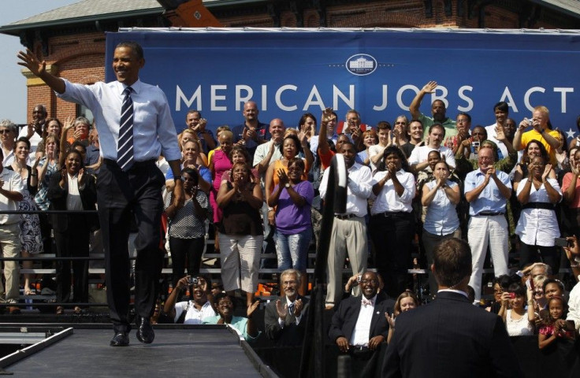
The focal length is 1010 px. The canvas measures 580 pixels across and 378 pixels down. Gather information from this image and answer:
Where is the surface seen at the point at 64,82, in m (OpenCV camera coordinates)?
(-1.59, -0.75, 7.11)

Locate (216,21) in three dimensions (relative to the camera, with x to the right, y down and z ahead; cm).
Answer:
(-137, -311, 1883)

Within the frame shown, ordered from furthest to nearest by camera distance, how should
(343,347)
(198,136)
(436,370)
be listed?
1. (198,136)
2. (343,347)
3. (436,370)

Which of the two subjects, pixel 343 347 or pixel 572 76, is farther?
pixel 572 76

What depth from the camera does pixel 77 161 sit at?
41.3 ft

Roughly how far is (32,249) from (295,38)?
185 inches

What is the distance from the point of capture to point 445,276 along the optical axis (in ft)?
19.2

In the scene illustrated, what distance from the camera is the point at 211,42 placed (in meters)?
14.4

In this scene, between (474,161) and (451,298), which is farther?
(474,161)

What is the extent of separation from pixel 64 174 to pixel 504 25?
1926 cm

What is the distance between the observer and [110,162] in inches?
287

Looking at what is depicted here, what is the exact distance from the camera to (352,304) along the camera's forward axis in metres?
11.8

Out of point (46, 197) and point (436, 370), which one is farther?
point (46, 197)

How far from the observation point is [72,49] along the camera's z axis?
111 feet

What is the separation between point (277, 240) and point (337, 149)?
1.43 m

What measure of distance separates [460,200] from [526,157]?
1.01 m

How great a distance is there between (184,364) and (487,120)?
29.2 ft

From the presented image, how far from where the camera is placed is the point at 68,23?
33.5 metres

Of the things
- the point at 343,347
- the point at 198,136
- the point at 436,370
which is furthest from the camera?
the point at 198,136

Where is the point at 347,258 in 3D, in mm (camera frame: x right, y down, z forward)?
(721, 881, 12789)

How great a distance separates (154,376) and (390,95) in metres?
9.05

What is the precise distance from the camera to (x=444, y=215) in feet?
41.9

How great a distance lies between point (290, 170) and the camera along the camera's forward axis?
41.1ft
